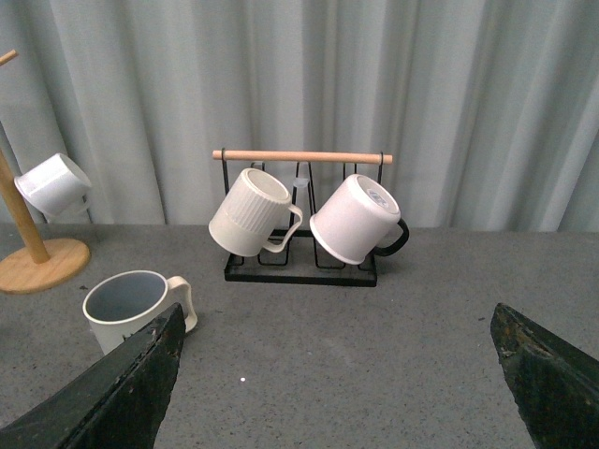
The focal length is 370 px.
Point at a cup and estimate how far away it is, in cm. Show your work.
Pixel: (244, 222)
Endpoints: (236, 253), (280, 182)
Span in pixels = √((280 − 236)² + (253 − 182)²) = 84 px
Real span ≈ 11.6 cm
Distance = focal length × real span ÷ span in pixels = 370 × 11.6 ÷ 84 = 51.1 cm
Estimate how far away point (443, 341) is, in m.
0.45
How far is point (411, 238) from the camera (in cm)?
67.0
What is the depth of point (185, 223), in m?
0.71
